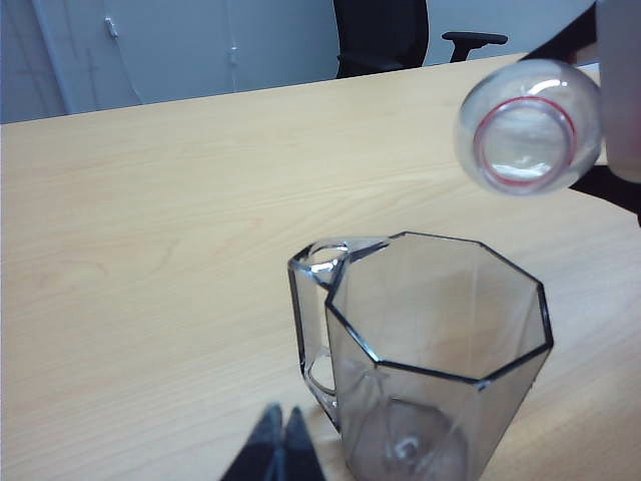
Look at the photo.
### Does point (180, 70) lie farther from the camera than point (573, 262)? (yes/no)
yes

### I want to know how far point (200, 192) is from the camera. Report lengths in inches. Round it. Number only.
17

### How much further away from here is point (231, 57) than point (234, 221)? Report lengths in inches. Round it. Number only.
56

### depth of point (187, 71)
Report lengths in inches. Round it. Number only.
70

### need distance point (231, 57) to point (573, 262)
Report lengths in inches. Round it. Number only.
68

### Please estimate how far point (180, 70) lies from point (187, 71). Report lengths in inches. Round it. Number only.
1

